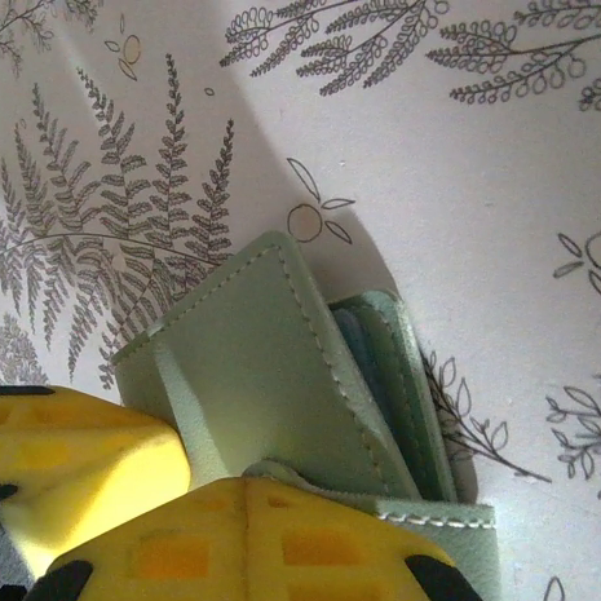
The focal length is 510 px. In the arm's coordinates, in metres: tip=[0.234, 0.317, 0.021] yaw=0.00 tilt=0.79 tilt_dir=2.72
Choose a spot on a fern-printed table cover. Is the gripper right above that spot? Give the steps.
Fern-printed table cover: at (51, 162)
Spot straight below the gripper: (294, 475)
Gap right in the picture ≈ -0.087 m
Gap up in the picture ≈ 0.072 m
Picture right, in the arm's axes = (cos(yaw), sin(yaw)) = (cos(0.00), sin(0.00)) = (1.000, 0.000)
Picture up, in the arm's axes = (-sin(yaw), cos(yaw)) = (0.000, 1.000)
Move = gap right × picture right + gap up × picture up = -0.087 × (1.000, 0.000) + 0.072 × (0.000, 1.000) = (-0.087, 0.072) m
Goal = tip + move = (0.234, 0.317) + (-0.087, 0.072) = (0.147, 0.389) m
Length of the move = √((-0.087)² + 0.072²) = 0.113 m
Lined up (within 0.02 m)? 0.113 ≥ 0.02, so no
